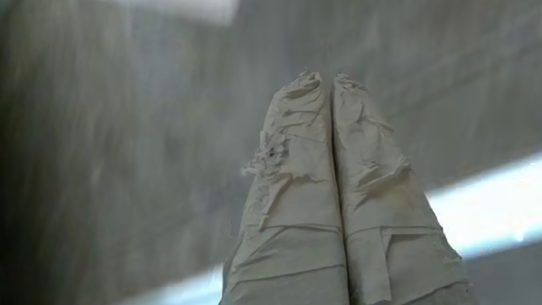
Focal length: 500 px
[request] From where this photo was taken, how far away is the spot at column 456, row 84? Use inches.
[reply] 10 in
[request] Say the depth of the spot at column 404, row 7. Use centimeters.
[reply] 29 cm
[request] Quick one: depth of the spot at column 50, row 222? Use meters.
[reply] 0.68 m
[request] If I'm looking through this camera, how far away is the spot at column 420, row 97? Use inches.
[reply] 11 in
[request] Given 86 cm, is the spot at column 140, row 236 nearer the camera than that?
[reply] Yep
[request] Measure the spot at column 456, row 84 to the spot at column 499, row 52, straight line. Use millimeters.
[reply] 28 mm
